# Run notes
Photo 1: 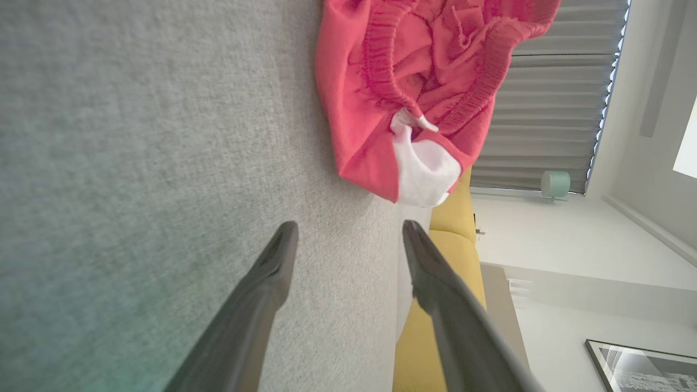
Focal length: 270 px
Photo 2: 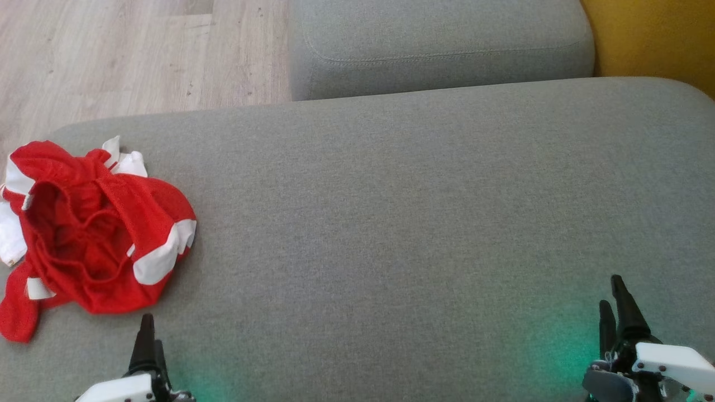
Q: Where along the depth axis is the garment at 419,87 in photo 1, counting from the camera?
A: 0.6ft
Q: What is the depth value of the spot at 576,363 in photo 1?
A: 4.6ft
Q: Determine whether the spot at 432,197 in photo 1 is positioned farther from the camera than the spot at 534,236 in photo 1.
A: Nope
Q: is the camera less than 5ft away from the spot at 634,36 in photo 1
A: Nope
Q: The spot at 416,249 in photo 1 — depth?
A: 0.3ft
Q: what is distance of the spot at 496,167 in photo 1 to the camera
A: 11.0ft
